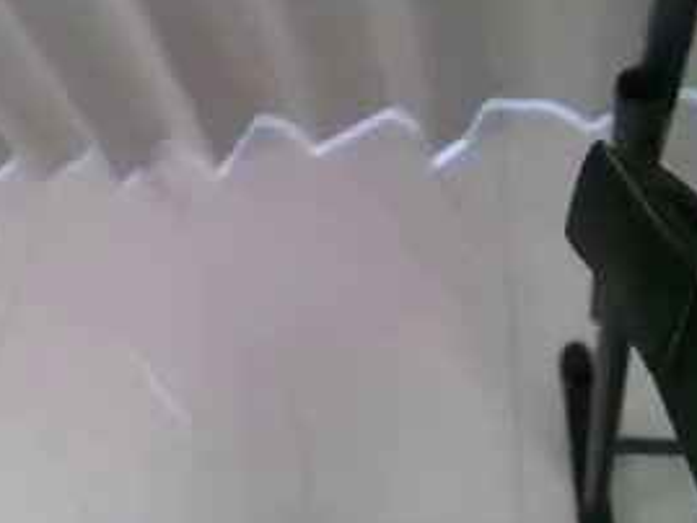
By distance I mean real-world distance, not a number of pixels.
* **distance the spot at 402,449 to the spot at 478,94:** 0.6m.
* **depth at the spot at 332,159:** 1.4m.
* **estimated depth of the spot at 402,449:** 1.1m.
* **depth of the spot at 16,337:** 1.3m.
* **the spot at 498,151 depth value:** 1.4m.
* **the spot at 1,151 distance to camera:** 1.4m.
